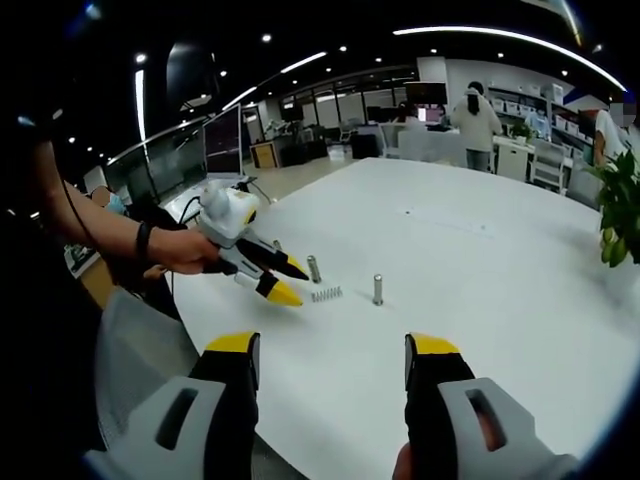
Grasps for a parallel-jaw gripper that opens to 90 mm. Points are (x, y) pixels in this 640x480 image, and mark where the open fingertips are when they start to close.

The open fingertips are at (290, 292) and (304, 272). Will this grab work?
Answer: No

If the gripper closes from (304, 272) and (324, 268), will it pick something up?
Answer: Yes

